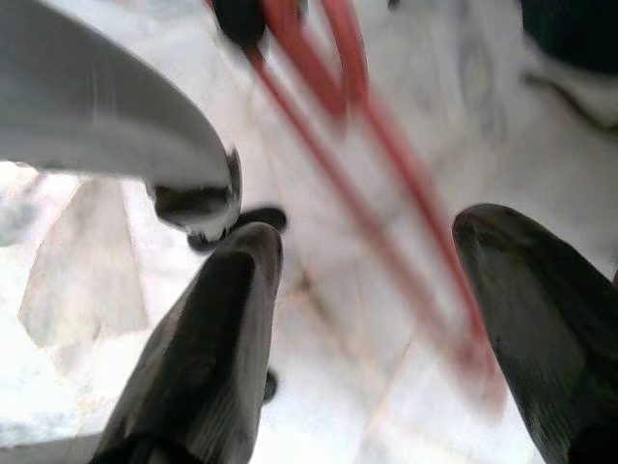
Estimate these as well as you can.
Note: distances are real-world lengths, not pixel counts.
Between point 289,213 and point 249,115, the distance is 198 millimetres.
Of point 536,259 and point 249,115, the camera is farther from point 249,115.
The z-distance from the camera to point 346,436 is 620 millimetres.
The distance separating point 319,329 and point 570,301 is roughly 612 millimetres.
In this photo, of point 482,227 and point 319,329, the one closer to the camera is point 482,227.
